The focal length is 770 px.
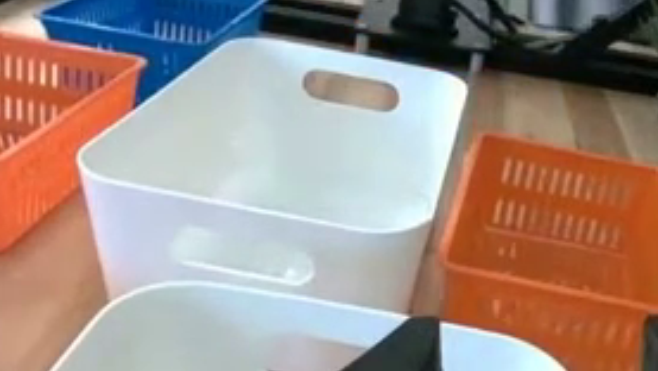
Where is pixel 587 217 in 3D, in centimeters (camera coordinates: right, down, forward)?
(15.3, 1.9, 43.4)

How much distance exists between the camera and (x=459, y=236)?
381mm

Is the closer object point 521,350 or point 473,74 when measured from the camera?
point 521,350

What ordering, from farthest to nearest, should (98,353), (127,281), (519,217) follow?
(519,217) > (127,281) > (98,353)

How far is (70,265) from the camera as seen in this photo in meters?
0.400

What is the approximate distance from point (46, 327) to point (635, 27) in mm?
570

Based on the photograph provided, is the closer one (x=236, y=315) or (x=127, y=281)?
(x=236, y=315)

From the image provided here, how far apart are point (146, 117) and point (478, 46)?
0.430 metres

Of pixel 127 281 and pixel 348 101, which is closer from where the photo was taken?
pixel 127 281

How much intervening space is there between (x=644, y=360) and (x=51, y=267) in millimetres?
344

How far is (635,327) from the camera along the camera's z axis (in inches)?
11.94

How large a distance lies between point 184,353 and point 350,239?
2.84 inches

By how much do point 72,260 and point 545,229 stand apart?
0.253 metres

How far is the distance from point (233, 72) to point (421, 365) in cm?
38.7

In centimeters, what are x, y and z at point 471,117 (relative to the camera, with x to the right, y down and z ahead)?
(11.7, -5.5, 61.9)

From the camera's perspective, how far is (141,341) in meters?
0.239

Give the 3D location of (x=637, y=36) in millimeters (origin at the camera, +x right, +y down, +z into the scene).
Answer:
(312, -151, 741)

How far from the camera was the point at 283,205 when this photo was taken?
1.525 feet

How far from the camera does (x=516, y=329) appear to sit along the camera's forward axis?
32.1cm

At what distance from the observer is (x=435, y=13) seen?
0.711 meters

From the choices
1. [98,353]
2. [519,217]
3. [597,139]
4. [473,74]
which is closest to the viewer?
[98,353]

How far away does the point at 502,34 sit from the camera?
28.44 inches

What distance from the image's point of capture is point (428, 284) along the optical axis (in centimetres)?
40.2
